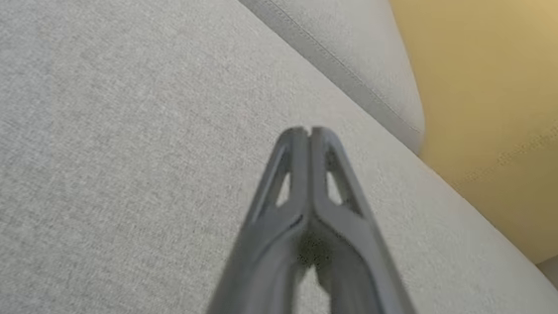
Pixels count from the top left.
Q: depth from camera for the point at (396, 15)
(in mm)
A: 1176mm or so.
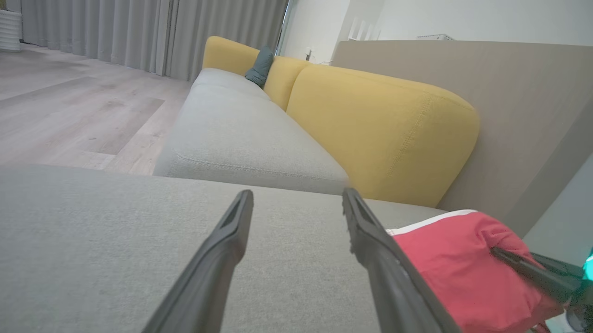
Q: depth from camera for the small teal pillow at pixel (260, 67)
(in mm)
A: 2222mm or so.
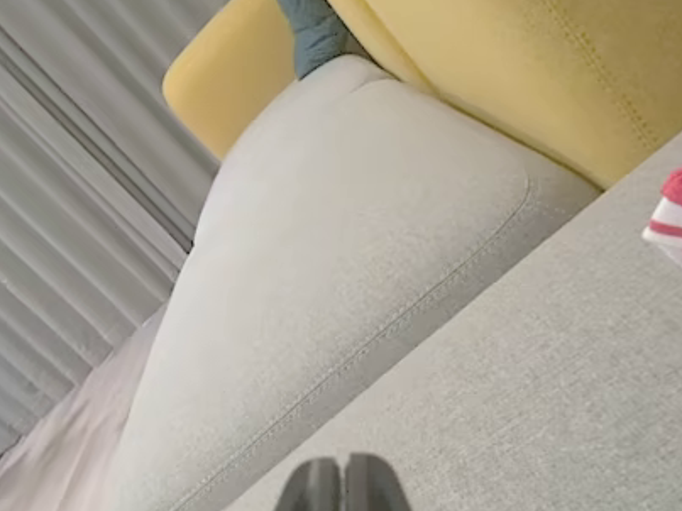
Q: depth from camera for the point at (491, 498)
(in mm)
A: 280mm or so.
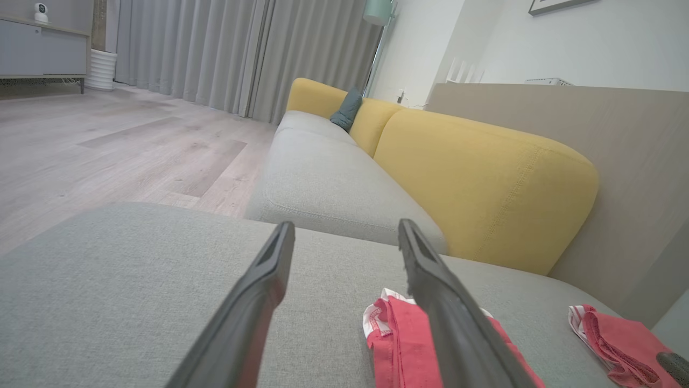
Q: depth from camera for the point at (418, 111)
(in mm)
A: 1401mm or so.
